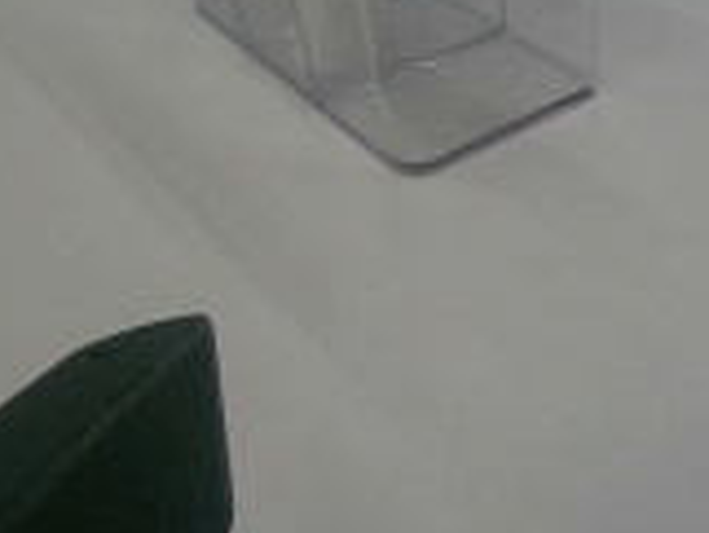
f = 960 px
Q1. How far is pixel (323, 129) to pixel (557, 477), in cm?
A1. 12.1

Q2. Quick one: depth of pixel (103, 165), in cm?
A2. 24.6

Q3. what depth is pixel (323, 129) at
(Unit: cm)
A3. 24.3

